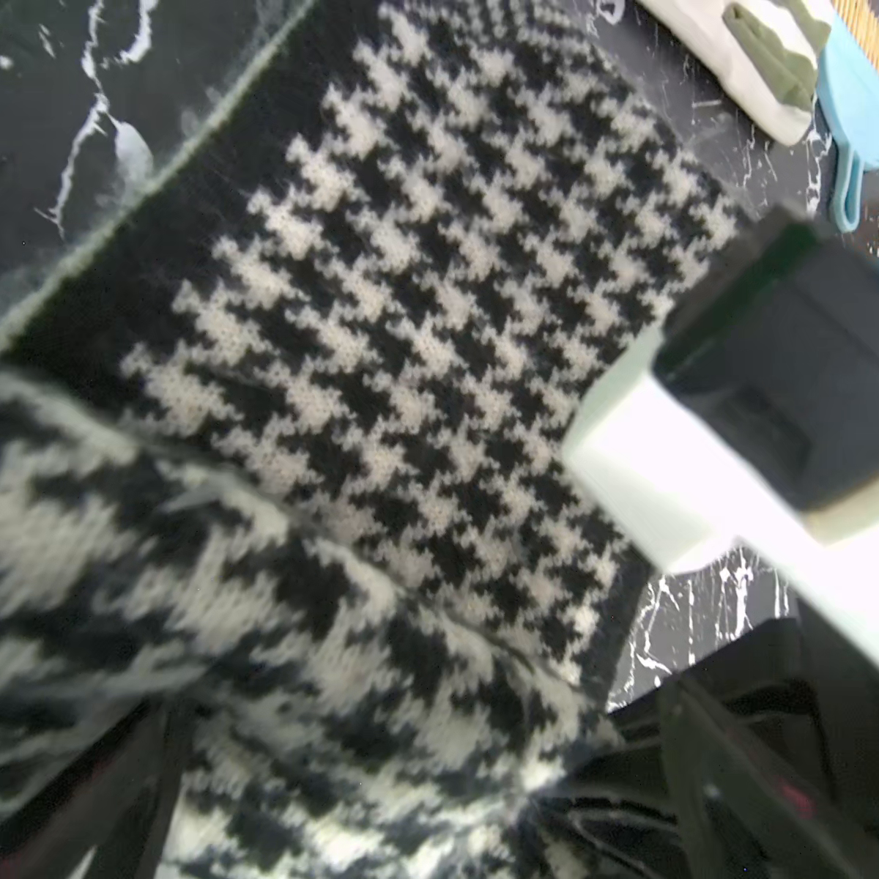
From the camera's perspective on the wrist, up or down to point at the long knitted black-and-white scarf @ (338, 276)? up
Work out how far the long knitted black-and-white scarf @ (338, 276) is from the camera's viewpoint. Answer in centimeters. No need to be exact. 15 cm
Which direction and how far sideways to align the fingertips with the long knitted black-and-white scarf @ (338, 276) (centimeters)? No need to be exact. left: 3 cm
